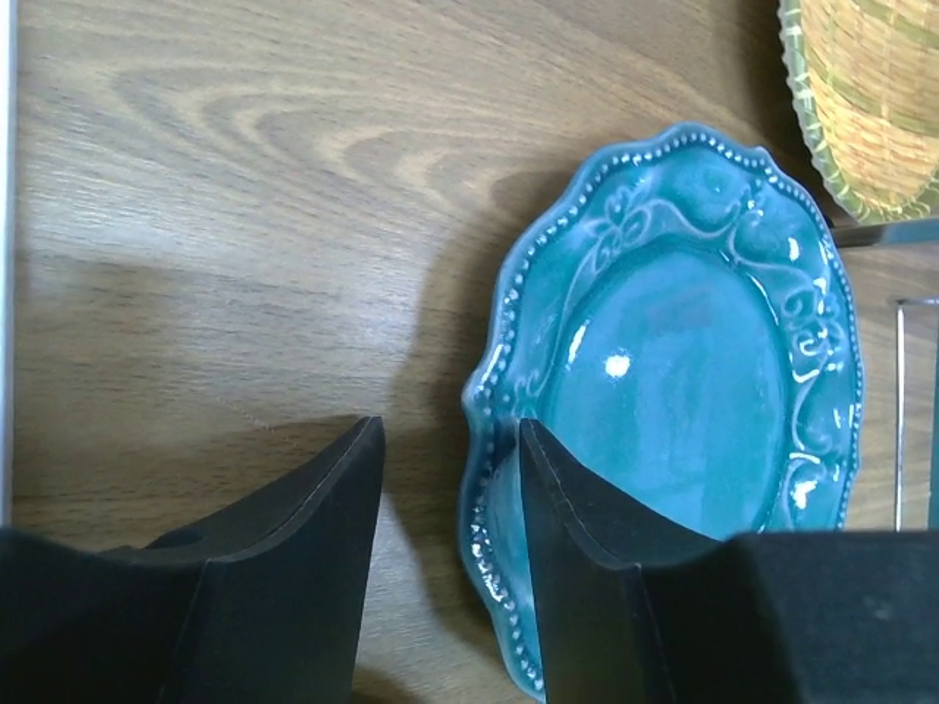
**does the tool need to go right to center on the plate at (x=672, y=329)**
Yep.

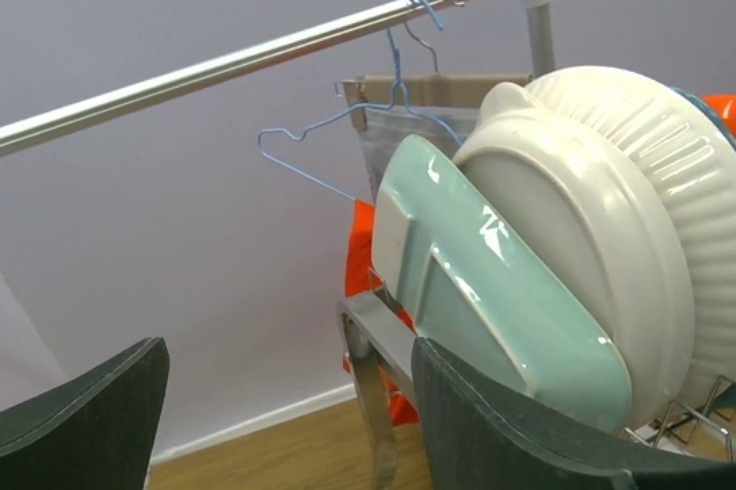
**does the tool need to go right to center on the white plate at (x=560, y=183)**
Yep.

